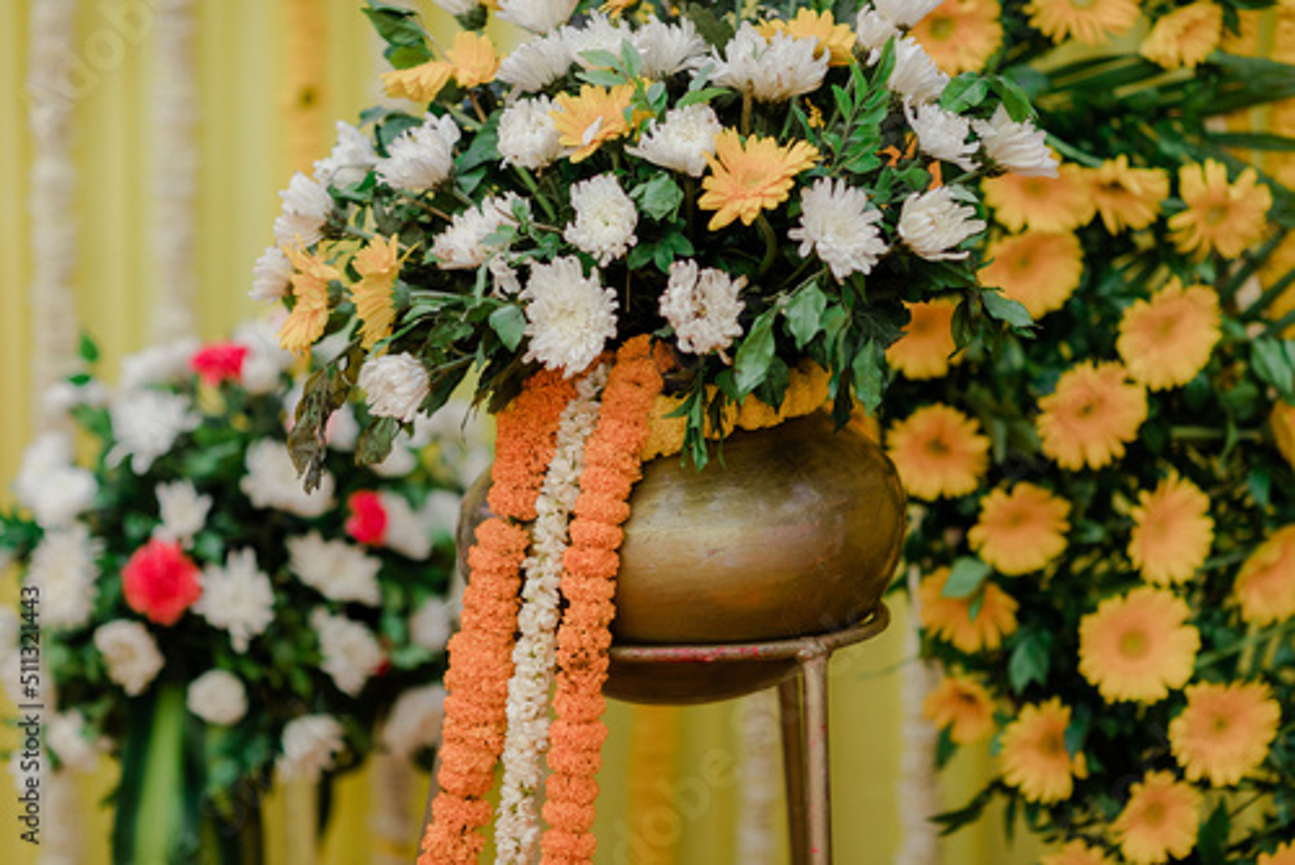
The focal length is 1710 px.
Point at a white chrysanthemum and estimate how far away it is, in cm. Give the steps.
Position in the image: (568, 317)
Opposite edges: (563, 257), (573, 374)
Apparent span = sqrt((573 - 563)**2 + (374 - 257)**2) = 117 px
Actual span ~ 8.3 cm
Distance = focal length * actual span / apparent span = 1710 * 8.3 / 117 = 121.3 cm
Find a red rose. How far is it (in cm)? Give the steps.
Position in the image: (161, 581)
Opposite edges: (148, 542), (174, 622)
Apparent span = sqrt((174 - 148)**2 + (622 - 542)**2) = 84 px
Actual span ~ 8.3 cm
Distance = focal length * actual span / apparent span = 1710 * 8.3 / 84 = 169.0 cm
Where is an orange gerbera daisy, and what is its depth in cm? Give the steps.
Position in the image: (1138, 646)
Opposite edges: (1083, 674), (1190, 615)
Apparent span = sqrt((1190 - 1083)**2 + (674 - 615)**2) = 122 px
Actual span ~ 11.2 cm
Distance = focal length * actual span / apparent span = 1710 * 11.2 / 122 = 157.0 cm
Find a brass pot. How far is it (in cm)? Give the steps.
Position in the image: (749, 552)
Opposite edges: (620, 609), (900, 485)
Apparent span = sqrt((900 - 620)**2 + (609 - 485)**2) = 306 px
Actual span ~ 22.3 cm
Distance = focal length * actual span / apparent span = 1710 * 22.3 / 306 = 124.6 cm
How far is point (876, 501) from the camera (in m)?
1.298
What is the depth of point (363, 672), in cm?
176.2
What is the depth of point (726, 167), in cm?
120.1
